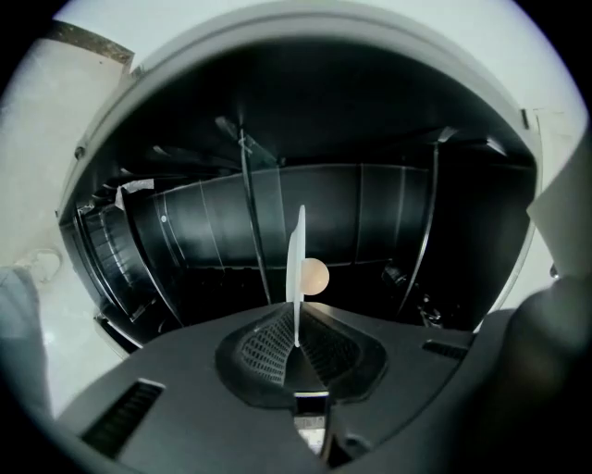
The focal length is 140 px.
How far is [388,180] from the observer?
0.304 metres

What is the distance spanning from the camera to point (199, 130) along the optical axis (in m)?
0.086

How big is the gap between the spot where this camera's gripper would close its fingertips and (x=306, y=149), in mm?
213

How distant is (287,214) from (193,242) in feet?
1.099

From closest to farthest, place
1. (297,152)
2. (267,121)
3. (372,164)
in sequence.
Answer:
(267,121) < (297,152) < (372,164)

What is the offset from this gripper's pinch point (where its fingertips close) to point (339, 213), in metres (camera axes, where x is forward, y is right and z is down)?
(0.236, 0.100, -0.113)

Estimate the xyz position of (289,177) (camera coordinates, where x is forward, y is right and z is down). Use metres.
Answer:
(0.316, -0.016, -0.141)

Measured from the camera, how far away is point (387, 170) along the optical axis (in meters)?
0.296

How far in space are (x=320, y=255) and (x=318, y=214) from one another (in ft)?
0.402

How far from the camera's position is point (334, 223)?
35.7 centimetres

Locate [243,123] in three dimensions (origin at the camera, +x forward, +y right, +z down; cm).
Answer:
(9.5, -4.5, -9.6)

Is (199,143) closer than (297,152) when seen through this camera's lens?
Yes

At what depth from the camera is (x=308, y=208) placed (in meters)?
0.345

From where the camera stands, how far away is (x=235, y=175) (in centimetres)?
32.7

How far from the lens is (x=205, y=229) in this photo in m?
0.388

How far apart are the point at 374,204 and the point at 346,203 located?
7.6 centimetres

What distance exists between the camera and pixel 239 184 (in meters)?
0.336

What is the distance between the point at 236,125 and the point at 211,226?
1.183ft

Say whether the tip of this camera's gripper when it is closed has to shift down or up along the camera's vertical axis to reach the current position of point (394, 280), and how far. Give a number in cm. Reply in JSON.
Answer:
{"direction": "down", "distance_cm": 5.0}

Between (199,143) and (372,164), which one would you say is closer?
(199,143)

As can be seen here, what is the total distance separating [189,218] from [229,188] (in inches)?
7.11

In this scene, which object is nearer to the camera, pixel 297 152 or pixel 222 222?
pixel 297 152

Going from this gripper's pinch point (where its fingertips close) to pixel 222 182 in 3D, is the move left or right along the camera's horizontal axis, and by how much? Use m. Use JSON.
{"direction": "left", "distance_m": 0.206}

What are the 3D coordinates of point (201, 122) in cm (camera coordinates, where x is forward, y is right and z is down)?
(7.6, -7.2, -8.7)

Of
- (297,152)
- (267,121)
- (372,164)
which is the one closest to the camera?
(267,121)

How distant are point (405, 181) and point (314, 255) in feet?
1.068

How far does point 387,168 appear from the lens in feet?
0.966
